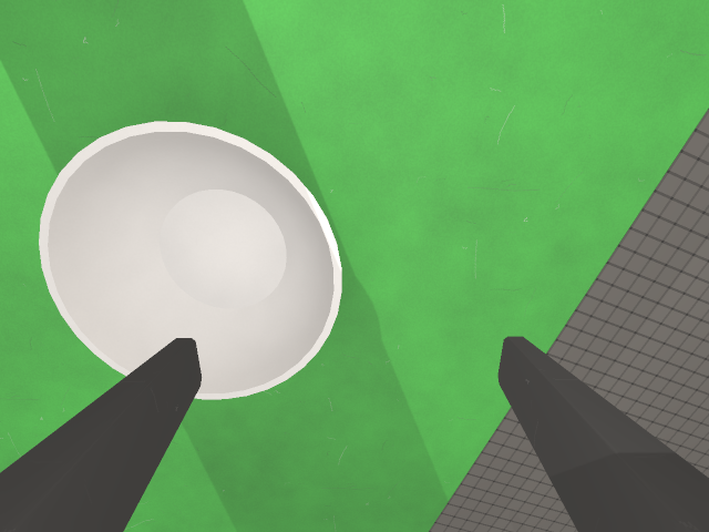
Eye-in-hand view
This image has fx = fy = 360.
Operator: If I'm looking through this camera, how far away is the bowl near <191, 255>?
Robot: 6.4 inches.
Operator: Determine whether the spot at pixel <105, 104> or the spot at pixel <571, 354> is closer to the camera.
Robot: The spot at pixel <105, 104>.
Operator: What's the distance to the spot at pixel <115, 248> from the camera position?
Robot: 5.9 inches.
Operator: Relative to the camera, is the spot at pixel <58, 389> nearer than the spot at pixel <530, 44>?
Robot: No.
Operator: How far away does the spot at pixel <250, 351> sit from the point where this was shot?
Robot: 6.4 inches.
Operator: What's the z-distance of the spot at pixel <394, 515> from the camera?
Robot: 9.0 inches.
